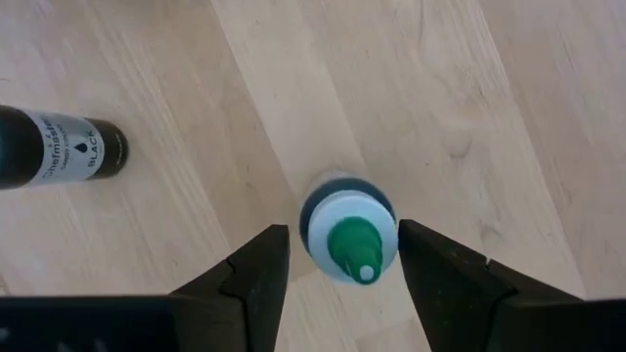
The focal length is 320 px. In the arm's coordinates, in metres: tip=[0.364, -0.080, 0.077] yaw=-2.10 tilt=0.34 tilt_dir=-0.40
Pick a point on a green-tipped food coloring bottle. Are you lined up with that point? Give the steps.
Green-tipped food coloring bottle: pixel (351, 235)
Where the gripper would land: (346, 230)
Offset right in the picture ~ 0.000 m
Offset up in the picture ~ 0.004 m
Picture right, in the arm's axes = (cos(yaw), sin(yaw)) = (cos(-2.10), sin(-2.10)) = (-0.505, -0.863)
Picture up, in the arm's axes = (-sin(yaw), cos(yaw)) = (0.863, -0.505)
Move = offset right * picture right + offset up * picture up = 0.000 * (-0.505, -0.863) + 0.004 * (0.863, -0.505) = (0.003, -0.002) m
Target = tip + move = (0.364, -0.080) + (0.003, -0.002) = (0.367, -0.082) m
Distance to move = sqrt(0.003**2 + (-0.002)**2) = 0.004 m
Lined up (within 0.02 m)? 0.004 < 0.02, so yes
